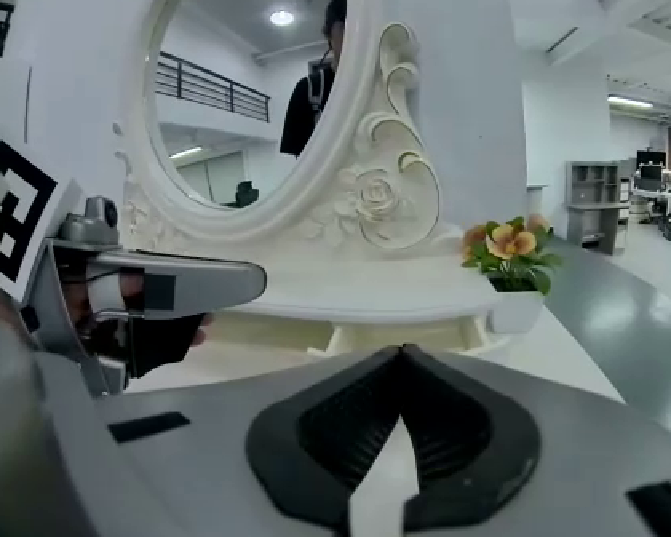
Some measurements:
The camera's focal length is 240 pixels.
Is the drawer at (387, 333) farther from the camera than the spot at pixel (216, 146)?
No.

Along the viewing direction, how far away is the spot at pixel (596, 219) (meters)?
1.967 m.

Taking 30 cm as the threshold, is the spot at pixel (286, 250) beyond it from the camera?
Yes.

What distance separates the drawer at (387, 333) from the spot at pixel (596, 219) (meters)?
3.810 m.

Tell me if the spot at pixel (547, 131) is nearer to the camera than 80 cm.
No.

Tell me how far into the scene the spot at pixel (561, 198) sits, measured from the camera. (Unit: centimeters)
216.7 cm.

